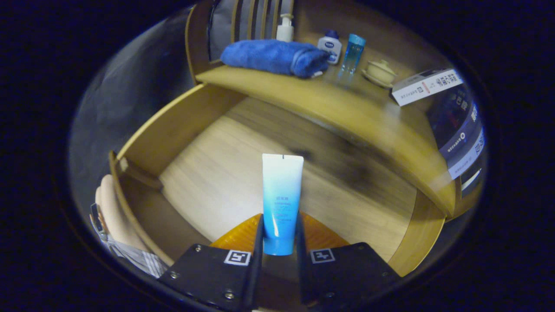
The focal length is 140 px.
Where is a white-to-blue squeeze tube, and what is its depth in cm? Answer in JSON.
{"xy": [281, 195], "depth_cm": 12.1}
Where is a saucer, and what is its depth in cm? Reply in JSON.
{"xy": [370, 77], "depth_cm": 20.4}
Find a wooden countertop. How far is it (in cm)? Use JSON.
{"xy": [329, 104], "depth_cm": 13.1}
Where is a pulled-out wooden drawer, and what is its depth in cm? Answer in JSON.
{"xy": [174, 130], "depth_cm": 18.6}
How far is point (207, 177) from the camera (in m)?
0.210
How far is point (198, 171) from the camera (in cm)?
21.5
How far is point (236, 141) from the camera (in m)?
0.245
